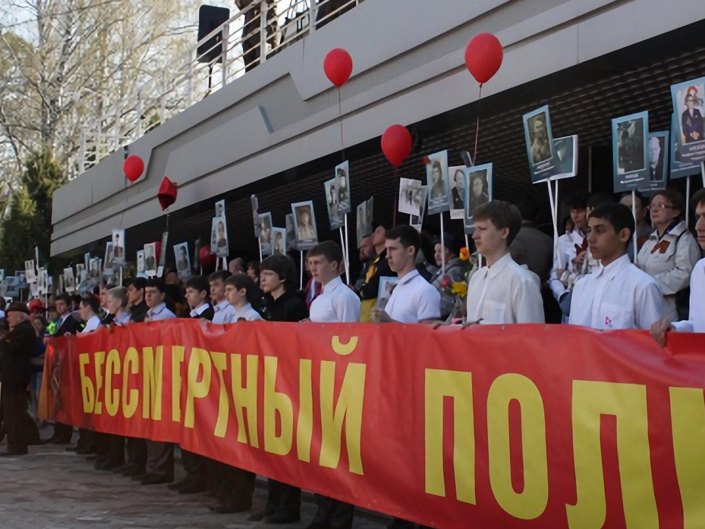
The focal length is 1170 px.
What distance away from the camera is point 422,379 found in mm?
6444

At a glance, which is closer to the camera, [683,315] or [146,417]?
[683,315]

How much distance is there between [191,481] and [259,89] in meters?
7.65

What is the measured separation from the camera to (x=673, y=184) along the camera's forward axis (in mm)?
10353

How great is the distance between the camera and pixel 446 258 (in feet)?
31.2

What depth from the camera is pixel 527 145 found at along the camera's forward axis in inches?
348

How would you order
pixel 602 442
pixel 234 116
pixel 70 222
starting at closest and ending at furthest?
pixel 602 442
pixel 234 116
pixel 70 222

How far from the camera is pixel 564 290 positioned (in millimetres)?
8469

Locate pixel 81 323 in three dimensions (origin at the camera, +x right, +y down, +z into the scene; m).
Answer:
(-3.77, 0.82, 16.36)

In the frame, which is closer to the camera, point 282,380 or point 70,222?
point 282,380

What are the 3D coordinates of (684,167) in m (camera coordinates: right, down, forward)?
(2.13, -0.62, 7.50)

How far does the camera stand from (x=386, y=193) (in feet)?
58.4

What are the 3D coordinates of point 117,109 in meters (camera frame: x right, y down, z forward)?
(-6.48, -4.27, 32.45)

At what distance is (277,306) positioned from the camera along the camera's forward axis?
9339mm

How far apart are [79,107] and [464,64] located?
29.9 m

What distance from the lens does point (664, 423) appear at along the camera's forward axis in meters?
4.70

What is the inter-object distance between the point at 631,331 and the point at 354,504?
3.10 metres

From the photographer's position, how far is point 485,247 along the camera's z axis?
656 cm

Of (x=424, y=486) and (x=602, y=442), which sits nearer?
(x=602, y=442)

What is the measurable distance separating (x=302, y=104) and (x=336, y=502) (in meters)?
8.33

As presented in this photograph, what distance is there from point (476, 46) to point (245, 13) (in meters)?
9.79

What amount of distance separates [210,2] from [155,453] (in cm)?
2874

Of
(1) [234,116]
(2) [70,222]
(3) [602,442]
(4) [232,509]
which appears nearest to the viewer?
(3) [602,442]
